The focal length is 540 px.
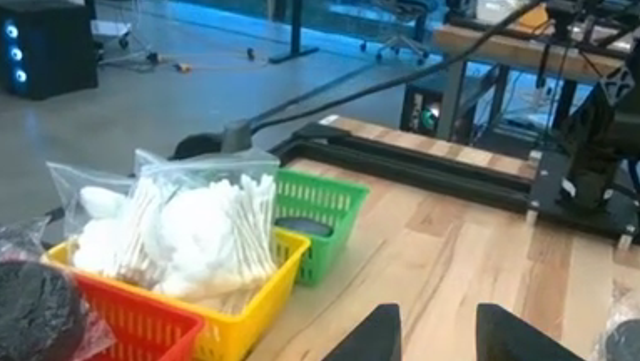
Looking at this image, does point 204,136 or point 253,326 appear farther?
point 204,136

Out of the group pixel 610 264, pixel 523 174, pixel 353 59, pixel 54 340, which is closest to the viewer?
pixel 54 340

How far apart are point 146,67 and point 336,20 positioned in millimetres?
1580

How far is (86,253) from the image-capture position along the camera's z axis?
1.288 ft

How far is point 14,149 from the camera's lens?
2704 mm

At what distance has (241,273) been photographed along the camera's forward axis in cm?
38.3

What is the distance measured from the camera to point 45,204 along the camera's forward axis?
2258mm

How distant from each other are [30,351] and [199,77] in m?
3.820

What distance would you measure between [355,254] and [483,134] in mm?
2341

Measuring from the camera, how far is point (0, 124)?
9.821ft

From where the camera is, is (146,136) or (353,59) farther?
(353,59)

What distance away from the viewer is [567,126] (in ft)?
1.971

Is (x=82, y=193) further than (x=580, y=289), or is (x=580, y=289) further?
(x=580, y=289)

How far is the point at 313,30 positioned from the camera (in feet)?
15.924

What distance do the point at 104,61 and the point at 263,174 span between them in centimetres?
406.8

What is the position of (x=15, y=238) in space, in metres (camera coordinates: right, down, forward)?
(-0.191, 0.038, 0.369)

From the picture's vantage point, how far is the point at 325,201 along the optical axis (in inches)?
21.04

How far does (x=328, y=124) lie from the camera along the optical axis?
85.4 cm

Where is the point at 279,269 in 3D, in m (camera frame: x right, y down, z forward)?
(-0.028, 0.065, 0.394)

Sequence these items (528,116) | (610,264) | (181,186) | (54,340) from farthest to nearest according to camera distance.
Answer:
1. (528,116)
2. (610,264)
3. (181,186)
4. (54,340)

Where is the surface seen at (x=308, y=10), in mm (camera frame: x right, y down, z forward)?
(-75, -1432, 4813)

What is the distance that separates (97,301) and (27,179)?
2.335m

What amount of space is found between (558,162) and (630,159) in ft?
0.458
